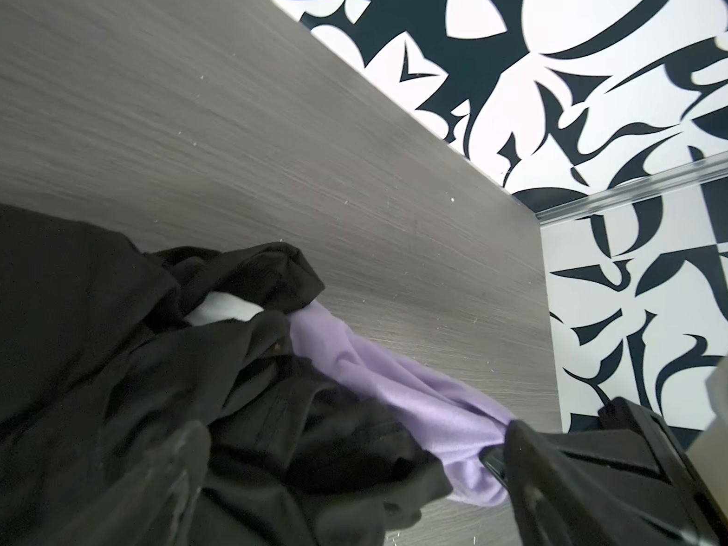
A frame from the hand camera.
Roughly how far is the surface at [0, 52] from the surface at [246, 165] in the actual scene? Give it in centimeters. Leave out the unit. 18.8
The surface at [329, 184] is further than the surface at [133, 65] by how much? Give it in centimeters. Leave out the unit. 12.9
From the camera's point of view, which is nearer: the surface at [117, 510] or the surface at [509, 521]? surface at [117, 510]
